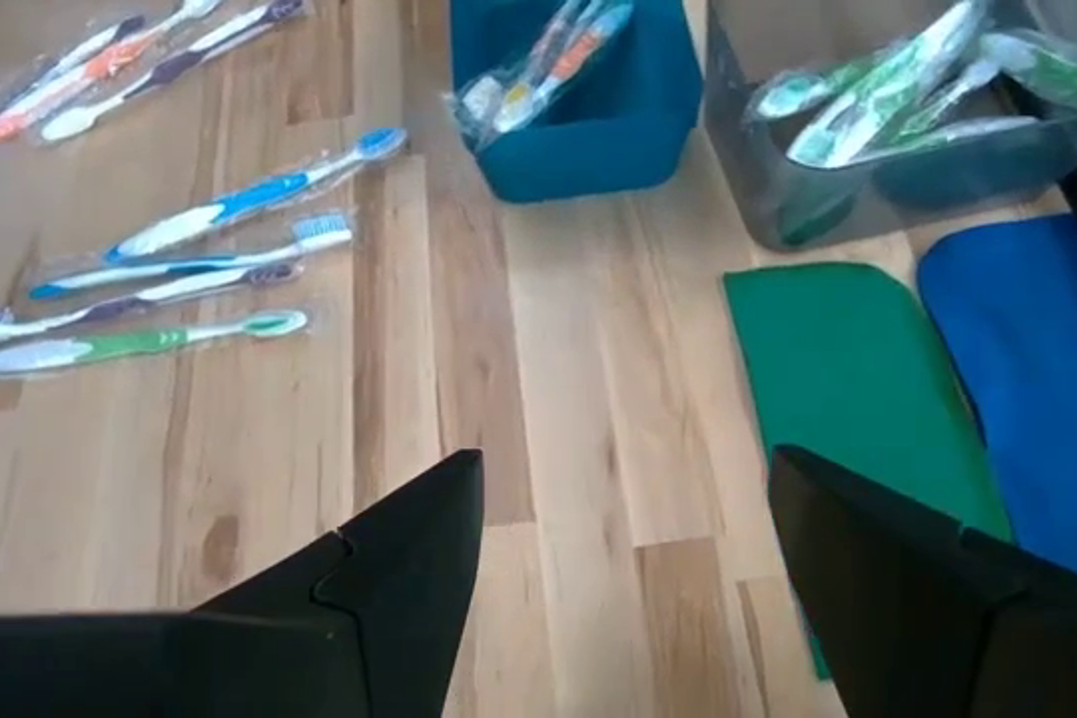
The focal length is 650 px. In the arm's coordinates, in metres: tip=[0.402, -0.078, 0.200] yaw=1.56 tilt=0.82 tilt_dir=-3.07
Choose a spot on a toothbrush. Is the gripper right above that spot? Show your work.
Toothbrush: at (238, 206)
Spot straight below the gripper: (635, 596)
Error right in the image: about -0.225 m
Error up in the image: about 0.213 m
Image right, in the arm's axes = (cos(yaw), sin(yaw)) = (cos(1.56), sin(1.56)) = (0.011, 1.000)
Image up, in the arm's axes = (-sin(yaw), cos(yaw)) = (-1.000, 0.011)
Move = error right * image right + error up * image up = -0.225 * (0.011, 1.000) + 0.213 * (-1.000, 0.011) = (-0.215, -0.223) m
Goal = tip + move = (0.402, -0.078) + (-0.215, -0.223) = (0.187, -0.301) m
Distance to move = sqrt((-0.215)^2 + (-0.223)^2) = 0.310 m
Lined up (within 0.02 m)? 0.310 >= 0.02, so no
